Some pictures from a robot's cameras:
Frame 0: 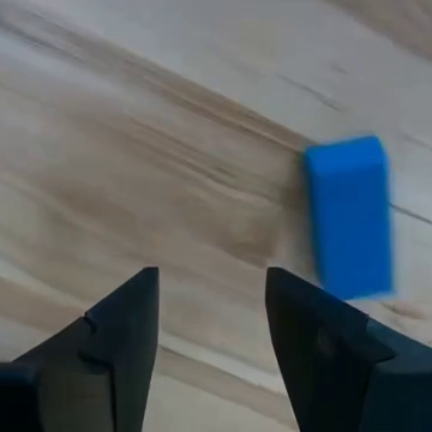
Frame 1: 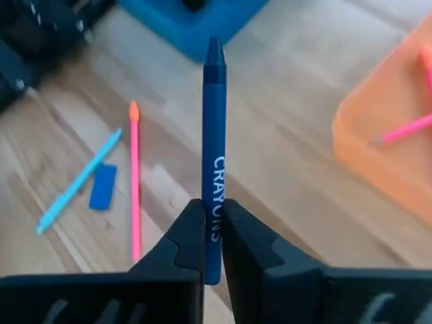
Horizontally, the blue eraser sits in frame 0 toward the right.
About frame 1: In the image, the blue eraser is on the left.
